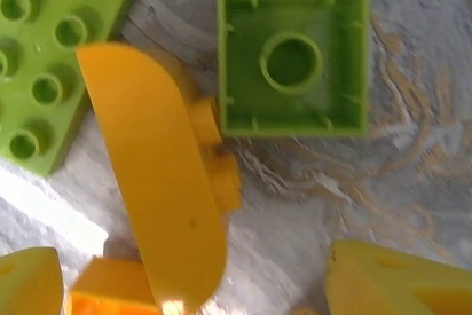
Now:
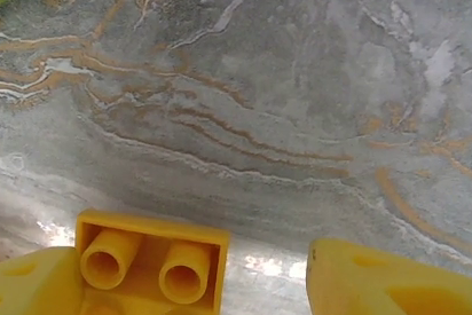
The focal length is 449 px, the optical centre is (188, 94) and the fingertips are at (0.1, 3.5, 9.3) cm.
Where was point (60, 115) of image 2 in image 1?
[305, 219]
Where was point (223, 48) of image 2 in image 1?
[467, 233]
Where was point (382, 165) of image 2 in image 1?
out of view
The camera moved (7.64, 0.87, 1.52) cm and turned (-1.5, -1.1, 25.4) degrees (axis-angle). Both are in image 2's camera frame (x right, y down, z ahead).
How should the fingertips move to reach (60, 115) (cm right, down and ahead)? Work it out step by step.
In image 1: (305, 219)
Lens distortion: small
Without the rotation = (305, 219) rotated by (1.5, 1.1, -25.4) degrees = (353, 144)
Shift in x = 353 - 60 = 293 px
Pixels from centre = 353 - 188 = 165 px
Depth = (focal length * move right - pixels from centre * move ahead) / shift = (449 * 7.64 - 165 * 1.52) / 293 = (3430.36 - 250.8) / 293 = 3179.56 / 293 = 10.9 cm
Right of the camera = (x - centre x) * depth / focal length = (60 - 188) * 10.9 / 449 = -3.1 cm
Down from the camera = (y - centre y) * depth / focal length = (115 - 94) * 10.9 / 449 = 0.5 cm
Offset = (right, down, depth) - fingertips = (-3.1, 0.5, 10.9) - (0.1, 3.5, 9.3) = (-3.2, -3.0, 1.6) cm
Would the fingertips close on that exact spot? no
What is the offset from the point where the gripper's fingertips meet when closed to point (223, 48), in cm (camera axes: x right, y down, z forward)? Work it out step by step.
In image 1: (467, 233)
Lens distortion: small
Without the rotation = (467, 233) rotated by (1.5, 1.1, -25.4) degrees = (508, 87)
Shift in x = 508 - 223 = 285 px
Pixels from centre = 508 - 188 = 320 px
Depth = (focal length * move right - pixels from centre * move ahead) / shift = (449 * 7.64 - 320 * 1.52) / 285 = (3430.36 - 486.4) / 285 = 2943.96 / 285 = 10.3 cm
Right of the camera = (x - centre x) * depth / focal length = (223 - 188) * 10.3 / 449 = 0.8 cm
Down from the camera = (y - centre y) * depth / focal length = (48 - 94) * 10.3 / 449 = -1.1 cm
Offset = (right, down, depth) - fingertips = (0.8, -1.1, 10.3) - (0.1, 3.5, 9.3) = (0.7, -4.6, 1.0) cm
Would the fingertips close on that exact spot? no
